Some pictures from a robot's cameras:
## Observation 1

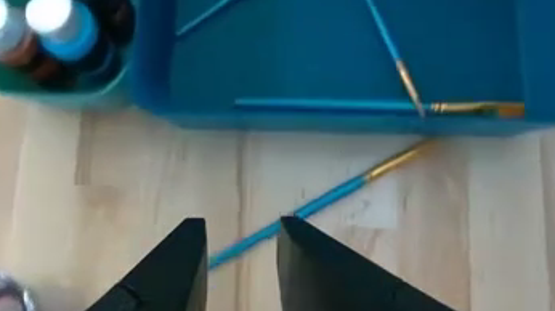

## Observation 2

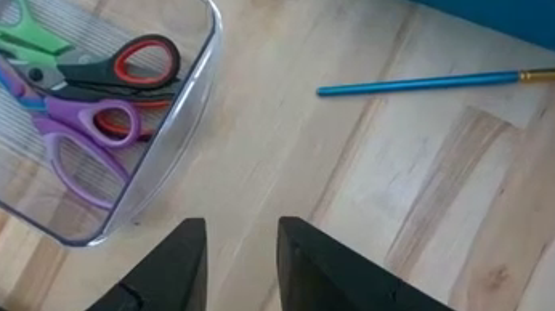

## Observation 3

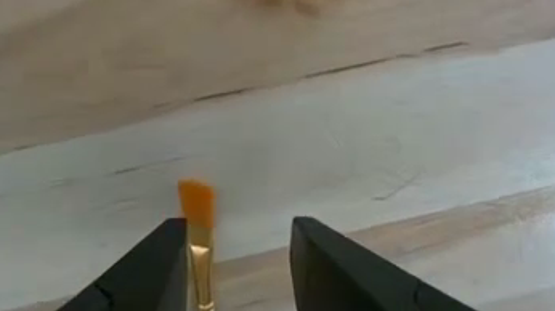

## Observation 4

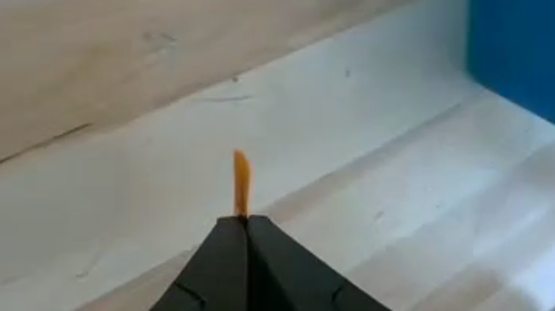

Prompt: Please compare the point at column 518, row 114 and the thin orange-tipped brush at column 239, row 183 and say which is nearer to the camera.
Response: thin orange-tipped brush at column 239, row 183

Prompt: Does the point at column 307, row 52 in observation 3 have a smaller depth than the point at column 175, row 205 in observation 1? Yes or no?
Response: yes

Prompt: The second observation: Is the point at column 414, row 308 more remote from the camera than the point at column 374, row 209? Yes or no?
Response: no

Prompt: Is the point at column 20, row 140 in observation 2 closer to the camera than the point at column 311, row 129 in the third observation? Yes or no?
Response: no

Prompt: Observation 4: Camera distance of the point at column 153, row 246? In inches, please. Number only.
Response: 5.4

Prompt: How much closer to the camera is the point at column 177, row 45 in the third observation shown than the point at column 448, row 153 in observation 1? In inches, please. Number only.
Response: 10.4

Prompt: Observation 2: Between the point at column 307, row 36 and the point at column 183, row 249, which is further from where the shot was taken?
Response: point at column 307, row 36

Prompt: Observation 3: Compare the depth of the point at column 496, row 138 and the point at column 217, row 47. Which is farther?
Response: point at column 496, row 138

